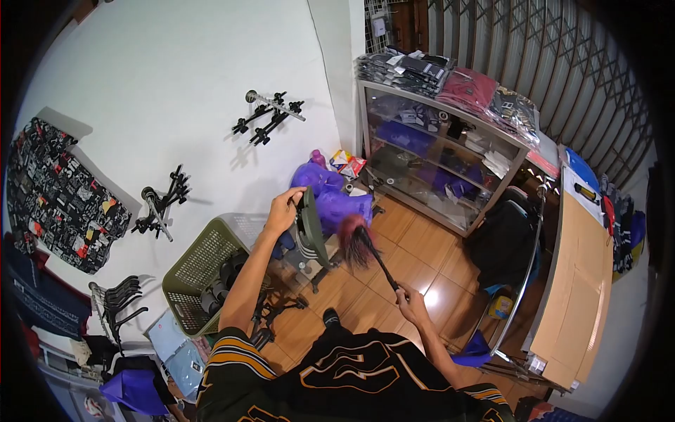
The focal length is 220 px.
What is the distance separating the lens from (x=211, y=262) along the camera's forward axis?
1.156 metres

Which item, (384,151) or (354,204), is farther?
(384,151)

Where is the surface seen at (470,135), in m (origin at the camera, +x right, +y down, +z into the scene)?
(0.794, -0.466, 1.001)

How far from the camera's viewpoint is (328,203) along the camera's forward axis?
1.161 meters

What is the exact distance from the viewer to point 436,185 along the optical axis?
1.310 metres

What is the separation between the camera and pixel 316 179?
123.1 centimetres

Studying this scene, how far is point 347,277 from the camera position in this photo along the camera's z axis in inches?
61.45

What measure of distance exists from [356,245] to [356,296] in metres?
0.883

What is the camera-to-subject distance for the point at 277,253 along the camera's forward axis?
136.3 cm

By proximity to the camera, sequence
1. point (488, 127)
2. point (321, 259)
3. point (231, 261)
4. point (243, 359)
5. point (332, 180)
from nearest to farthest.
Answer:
point (243, 359)
point (321, 259)
point (488, 127)
point (231, 261)
point (332, 180)

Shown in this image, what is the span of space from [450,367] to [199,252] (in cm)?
125.3

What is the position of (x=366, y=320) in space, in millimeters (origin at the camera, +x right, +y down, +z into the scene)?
(242, 756, 1421)

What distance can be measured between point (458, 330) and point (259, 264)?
60.43 inches

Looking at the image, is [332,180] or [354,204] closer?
[354,204]

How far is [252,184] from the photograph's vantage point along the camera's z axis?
117.0 centimetres

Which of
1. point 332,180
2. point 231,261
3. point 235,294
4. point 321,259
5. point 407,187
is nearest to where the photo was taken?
point 235,294

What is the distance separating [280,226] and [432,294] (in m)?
1.333

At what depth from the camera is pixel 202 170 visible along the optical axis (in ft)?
2.810

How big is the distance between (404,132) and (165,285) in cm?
211.1

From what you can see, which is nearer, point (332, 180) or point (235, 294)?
point (235, 294)

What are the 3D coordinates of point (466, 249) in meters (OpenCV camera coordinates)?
(1.033, 0.255, 1.433)

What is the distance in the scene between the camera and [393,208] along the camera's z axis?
1.765m

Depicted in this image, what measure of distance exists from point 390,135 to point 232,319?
179.9 cm
